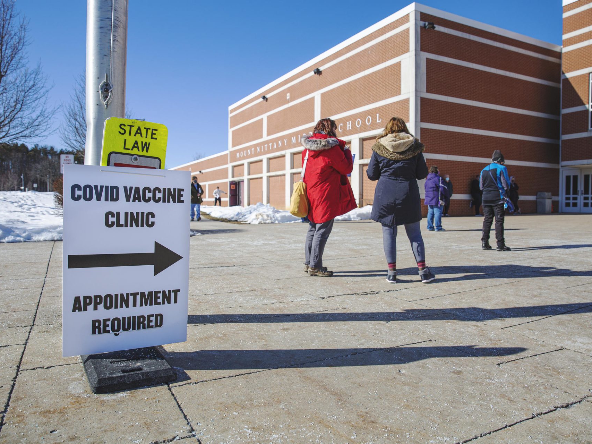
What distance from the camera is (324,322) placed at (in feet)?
11.2

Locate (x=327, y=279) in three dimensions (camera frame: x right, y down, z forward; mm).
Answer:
(390, 695, 5234)

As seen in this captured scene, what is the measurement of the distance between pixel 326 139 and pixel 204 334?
294cm

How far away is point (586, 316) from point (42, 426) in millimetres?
3848

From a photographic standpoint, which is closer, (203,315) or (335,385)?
(335,385)

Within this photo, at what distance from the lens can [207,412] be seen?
6.49 feet

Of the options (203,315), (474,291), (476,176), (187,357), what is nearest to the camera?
(187,357)

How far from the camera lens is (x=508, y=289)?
4515 millimetres

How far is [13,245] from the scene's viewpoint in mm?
8477

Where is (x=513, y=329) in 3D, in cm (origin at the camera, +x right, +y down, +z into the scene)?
(165, 81, 323)

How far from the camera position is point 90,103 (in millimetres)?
3054

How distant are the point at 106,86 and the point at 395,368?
8.84 feet

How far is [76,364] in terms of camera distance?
257 cm

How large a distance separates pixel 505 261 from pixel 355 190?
55.4 feet

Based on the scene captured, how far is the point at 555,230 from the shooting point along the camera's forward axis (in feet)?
37.7

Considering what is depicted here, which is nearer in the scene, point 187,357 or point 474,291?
point 187,357

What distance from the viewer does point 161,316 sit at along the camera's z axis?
2585 mm

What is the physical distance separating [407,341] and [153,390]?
169cm

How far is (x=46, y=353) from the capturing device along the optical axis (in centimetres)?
273

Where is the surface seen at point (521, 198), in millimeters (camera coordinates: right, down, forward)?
(12184, -1269, 23097)

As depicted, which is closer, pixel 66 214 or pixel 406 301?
pixel 66 214

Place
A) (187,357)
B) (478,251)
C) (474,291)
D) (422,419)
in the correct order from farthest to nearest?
(478,251)
(474,291)
(187,357)
(422,419)

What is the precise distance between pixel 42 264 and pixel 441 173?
18153 mm
